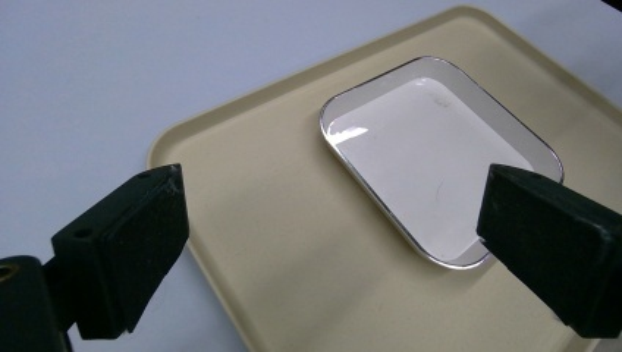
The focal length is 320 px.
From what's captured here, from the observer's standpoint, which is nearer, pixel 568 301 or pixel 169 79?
pixel 568 301

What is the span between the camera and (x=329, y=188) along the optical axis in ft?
0.73

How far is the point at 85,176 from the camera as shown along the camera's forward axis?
205 mm

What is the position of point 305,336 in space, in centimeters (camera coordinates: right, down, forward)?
(-0.3, 8.9, 17.6)

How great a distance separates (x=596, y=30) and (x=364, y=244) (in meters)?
0.42

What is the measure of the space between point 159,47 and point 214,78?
5.9 cm

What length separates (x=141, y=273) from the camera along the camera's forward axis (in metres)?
0.07

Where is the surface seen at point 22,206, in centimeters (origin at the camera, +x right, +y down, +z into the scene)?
(-17.4, 1.8, 19.1)

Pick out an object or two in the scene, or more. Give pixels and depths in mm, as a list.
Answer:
- tray (272, 220): 206 mm
- dish (433, 147): 256 mm

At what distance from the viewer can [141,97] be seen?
24.2 centimetres

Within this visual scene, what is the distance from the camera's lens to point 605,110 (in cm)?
30.4

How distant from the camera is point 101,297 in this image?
0.06 meters

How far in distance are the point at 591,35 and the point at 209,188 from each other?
1.552ft

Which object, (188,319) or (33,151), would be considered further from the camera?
(33,151)

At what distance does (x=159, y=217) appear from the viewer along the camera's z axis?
8.0 centimetres

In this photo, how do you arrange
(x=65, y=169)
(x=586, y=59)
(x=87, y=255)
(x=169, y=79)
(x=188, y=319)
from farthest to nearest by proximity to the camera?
1. (x=586, y=59)
2. (x=169, y=79)
3. (x=65, y=169)
4. (x=188, y=319)
5. (x=87, y=255)

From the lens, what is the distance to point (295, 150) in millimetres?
235

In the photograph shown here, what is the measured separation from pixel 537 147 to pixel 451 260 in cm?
13.1
